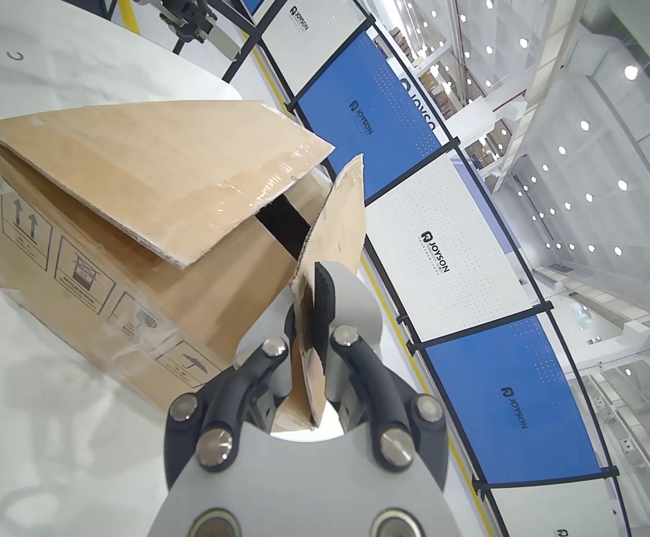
Question: Tell me the distance between the camera and the spot at pixel (368,180). Reply in plain English.
Answer: The distance between the lens and the spot at pixel (368,180) is 241 centimetres.

Question: what depth is the spot at pixel (64,498) at
Reply in plain English.
Answer: Relative to the camera, the spot at pixel (64,498) sits at a depth of 17 centimetres.

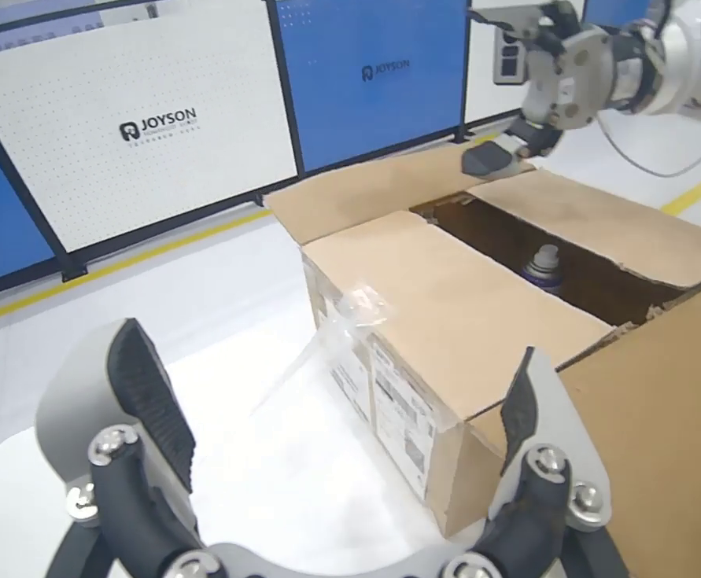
Question: Tell me the distance between the camera and the spot at pixel (636,90). Reply in plain English.
Answer: The distance between the lens and the spot at pixel (636,90) is 31 centimetres.

Question: what depth is the spot at pixel (114,406) at
Reply in plain English.
Answer: Relative to the camera, the spot at pixel (114,406) sits at a depth of 8 centimetres.

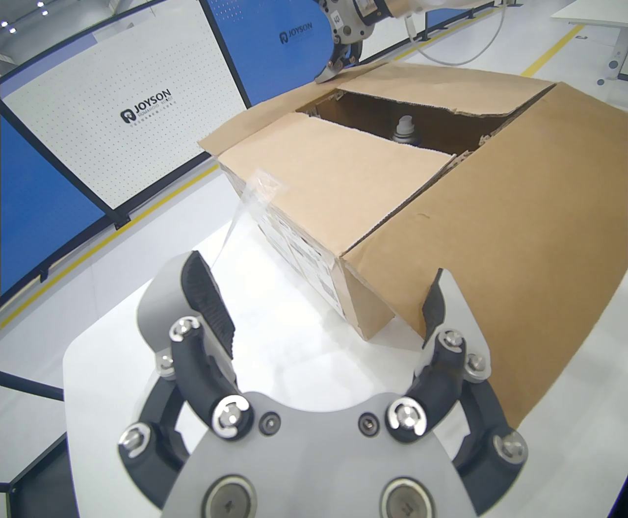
Question: Tell me the distance between the camera and the spot at pixel (427,217). Reply in plain English.
Answer: The distance between the lens and the spot at pixel (427,217) is 14 centimetres.

Question: what depth is the spot at pixel (341,343) at
Reply in plain English.
Answer: Relative to the camera, the spot at pixel (341,343) sits at a depth of 27 centimetres.

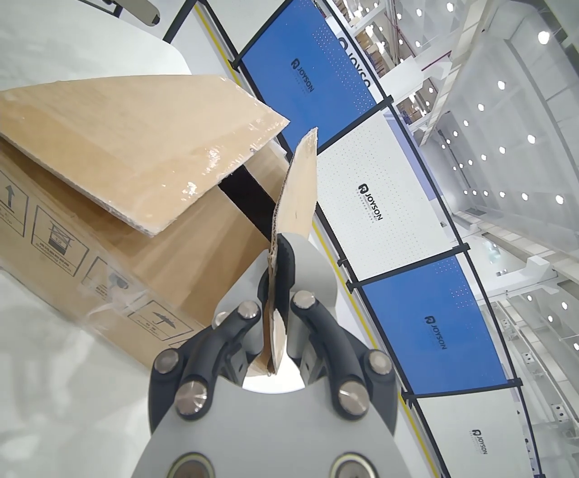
Question: Tell me the distance between the camera and the spot at pixel (443,452). Reply in plain English.
Answer: The distance between the lens and the spot at pixel (443,452) is 242 centimetres.

Question: what depth is the spot at pixel (244,70) at
Reply in plain English.
Answer: Relative to the camera, the spot at pixel (244,70) sits at a depth of 241 centimetres.

